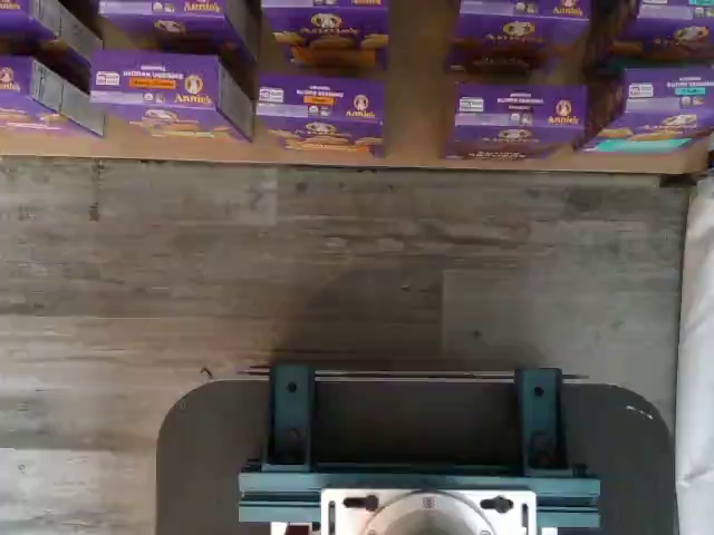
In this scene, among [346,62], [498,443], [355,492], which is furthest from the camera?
[346,62]

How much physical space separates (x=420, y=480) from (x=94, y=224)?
676mm

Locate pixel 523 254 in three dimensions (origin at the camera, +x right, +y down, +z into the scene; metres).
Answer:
(0.233, -0.037, 0.997)

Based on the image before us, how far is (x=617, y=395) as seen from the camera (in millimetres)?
659

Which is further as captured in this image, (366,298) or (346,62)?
(366,298)

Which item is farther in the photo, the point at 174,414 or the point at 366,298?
the point at 366,298

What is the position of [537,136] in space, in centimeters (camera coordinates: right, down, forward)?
(19.4, -16.3, 76.9)

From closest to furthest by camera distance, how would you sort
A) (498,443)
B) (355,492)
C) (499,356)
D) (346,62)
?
(355,492), (498,443), (346,62), (499,356)

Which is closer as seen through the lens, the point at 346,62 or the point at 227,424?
the point at 227,424

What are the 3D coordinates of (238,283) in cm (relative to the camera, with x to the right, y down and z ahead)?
(-19.4, 0.6, 101.2)

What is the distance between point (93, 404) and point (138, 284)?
0.629 feet

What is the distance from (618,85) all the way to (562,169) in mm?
205

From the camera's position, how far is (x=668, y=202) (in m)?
0.99

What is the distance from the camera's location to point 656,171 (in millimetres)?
931

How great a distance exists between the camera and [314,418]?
66.3 cm

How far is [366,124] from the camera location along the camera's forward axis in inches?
29.25

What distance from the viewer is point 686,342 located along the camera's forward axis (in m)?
0.96

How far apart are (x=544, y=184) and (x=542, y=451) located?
1.602 ft

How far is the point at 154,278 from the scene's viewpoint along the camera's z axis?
101.6cm

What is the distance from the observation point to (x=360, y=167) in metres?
0.97

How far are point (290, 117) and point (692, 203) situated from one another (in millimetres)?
597

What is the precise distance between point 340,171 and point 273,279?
191mm

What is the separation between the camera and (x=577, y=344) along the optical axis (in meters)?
0.99
